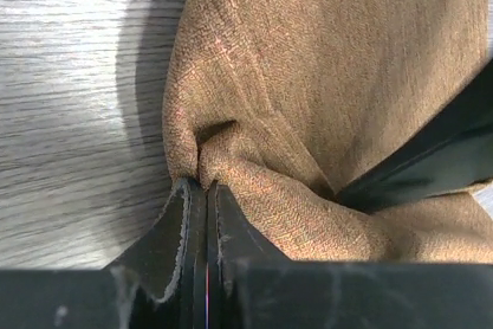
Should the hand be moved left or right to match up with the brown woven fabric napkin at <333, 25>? Right, I think.
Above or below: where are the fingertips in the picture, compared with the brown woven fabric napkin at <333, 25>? The fingertips appear below the brown woven fabric napkin at <333, 25> in the picture.
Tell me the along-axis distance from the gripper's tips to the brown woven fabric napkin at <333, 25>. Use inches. 2.8 inches or so.
